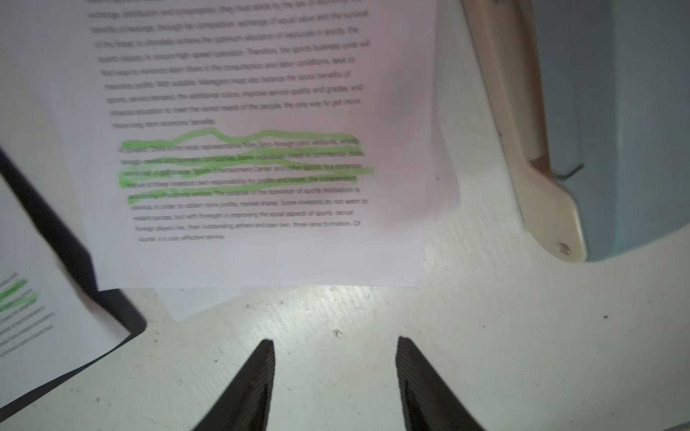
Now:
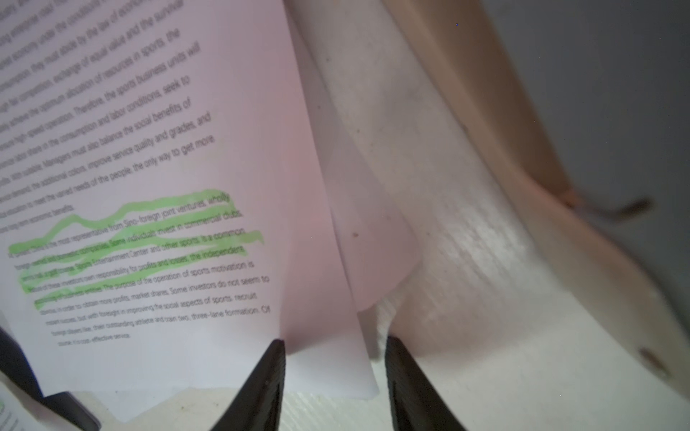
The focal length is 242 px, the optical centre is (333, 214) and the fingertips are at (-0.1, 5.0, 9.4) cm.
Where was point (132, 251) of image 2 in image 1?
[257, 167]
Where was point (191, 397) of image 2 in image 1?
[259, 295]
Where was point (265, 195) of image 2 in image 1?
[384, 145]
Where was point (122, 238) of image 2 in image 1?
[251, 155]
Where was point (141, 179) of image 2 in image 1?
[287, 114]
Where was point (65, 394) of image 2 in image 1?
[117, 292]
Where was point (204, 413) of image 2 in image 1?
[267, 310]
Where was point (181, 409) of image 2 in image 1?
[246, 306]
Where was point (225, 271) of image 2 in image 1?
[334, 192]
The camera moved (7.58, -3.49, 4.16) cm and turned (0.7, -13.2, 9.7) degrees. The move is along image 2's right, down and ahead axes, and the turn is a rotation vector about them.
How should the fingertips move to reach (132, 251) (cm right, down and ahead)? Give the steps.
Same point in image 1: (257, 167)
Lens distortion: small
Without the rotation = (257, 167) rotated by (-0.7, 13.2, -9.7) degrees = (309, 180)
Disparity in x = 309 − 132 = 177 px
Pixels from centre = 309 − 333 = -24 px
Depth = (focal length × move right − pixels from centre × move ahead) / disparity = (242 × 7.58 − (-24) × 4.16) / 177 = (1834.36 − (-99.84)) / 177 = 1934.2 / 177 = 10.9 cm
Right of the camera = (x − centre x) × depth / focal length = (132 − 333) × 10.9 / 242 = -9.1 cm
Down from the camera = (y − centre y) × depth / focal length = (251 − 214) × 10.9 / 242 = 1.7 cm
Offset = (right, down, depth) − fingertips = (-9.1, 1.7, 10.9) − (-0.1, 5.0, 9.4) = (-9.0, -3.3, 1.5) cm
Would closing now pinch that exact spot? no
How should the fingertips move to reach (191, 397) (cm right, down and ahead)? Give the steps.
Same point in image 1: (259, 295)
Lens distortion: small
Without the rotation = (259, 295) rotated by (-0.7, 13.2, -9.7) degrees = (331, 302)
Disparity in x = 331 − 191 = 140 px
Pixels from centre = 331 − 333 = -2 px
Depth = (focal length × move right − pixels from centre × move ahead) / disparity = (242 × 7.58 − (-2) × 4.16) / 140 = (1834.36 − (-8.32)) / 140 = 1842.68 / 140 = 13.2 cm
Right of the camera ≈ -7.8 cm
Down from the camera ≈ 9.4 cm
Offset = (right, down, depth) − fingertips = (-7.8, 9.4, 13.2) − (-0.1, 5.0, 9.4) = (-7.7, 4.4, 3.8) cm
Would closing now pinch that exact spot? no
